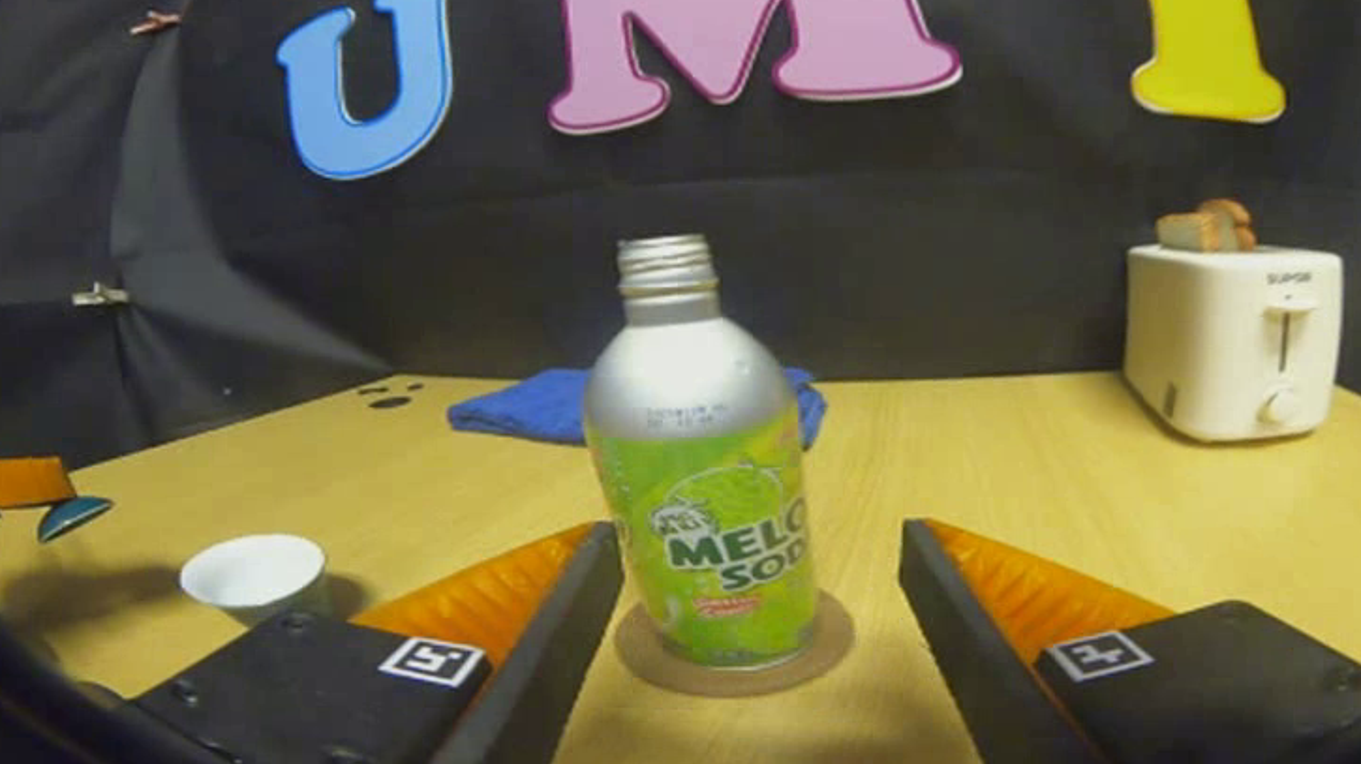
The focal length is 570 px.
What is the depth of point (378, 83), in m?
0.460
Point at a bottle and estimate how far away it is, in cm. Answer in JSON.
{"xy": [689, 393], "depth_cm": 14.9}
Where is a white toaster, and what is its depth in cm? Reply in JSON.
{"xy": [1224, 380], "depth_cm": 28.6}
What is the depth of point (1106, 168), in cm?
41.1
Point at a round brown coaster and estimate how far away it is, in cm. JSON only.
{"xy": [656, 665], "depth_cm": 18.6}
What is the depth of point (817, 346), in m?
0.551
